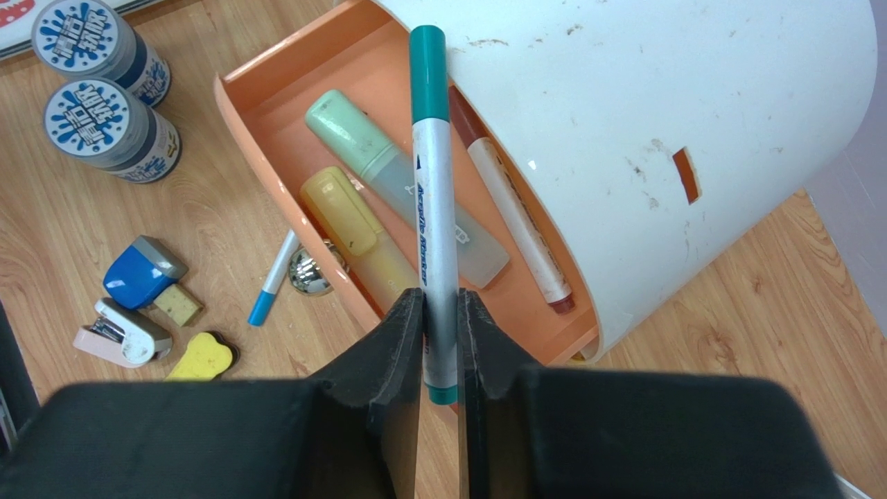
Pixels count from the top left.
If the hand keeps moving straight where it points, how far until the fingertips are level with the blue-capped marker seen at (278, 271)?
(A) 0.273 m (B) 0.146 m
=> B
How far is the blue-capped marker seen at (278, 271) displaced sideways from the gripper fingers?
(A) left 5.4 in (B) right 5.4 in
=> A
